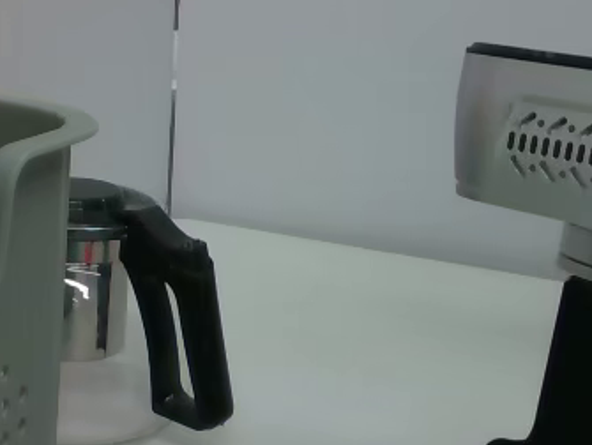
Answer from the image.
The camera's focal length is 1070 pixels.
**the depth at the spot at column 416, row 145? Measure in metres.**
0.883 m

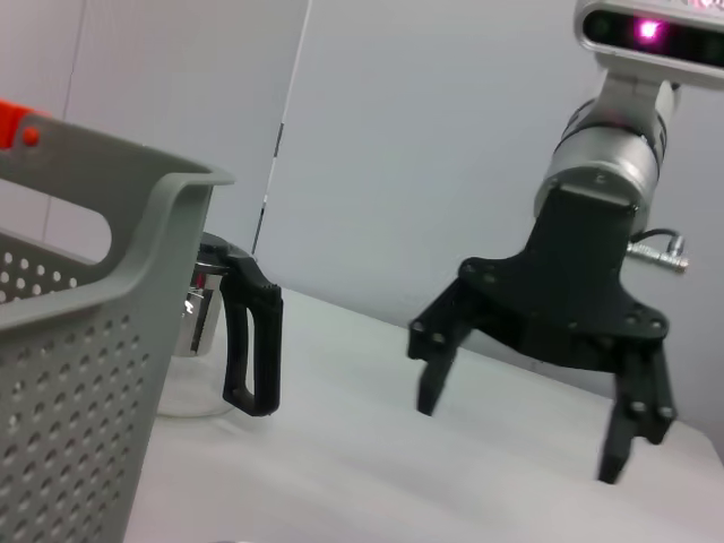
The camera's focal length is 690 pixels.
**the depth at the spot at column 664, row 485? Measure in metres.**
0.604 m

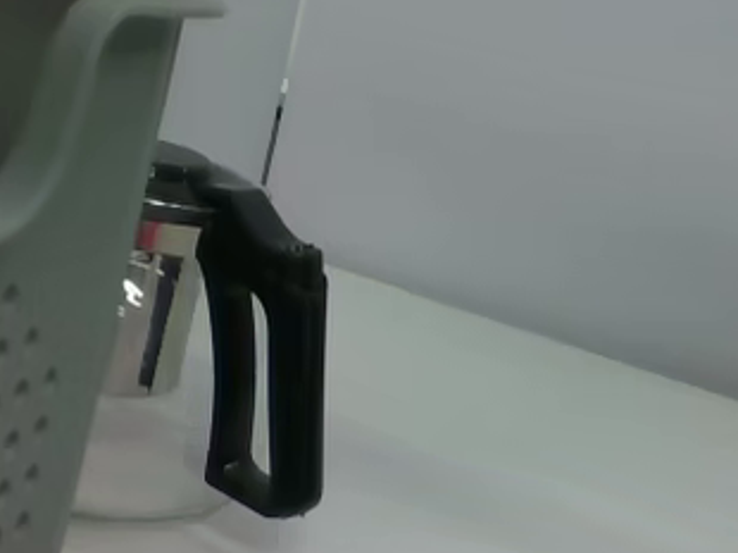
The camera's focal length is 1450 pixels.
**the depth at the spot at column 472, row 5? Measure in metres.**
0.857 m

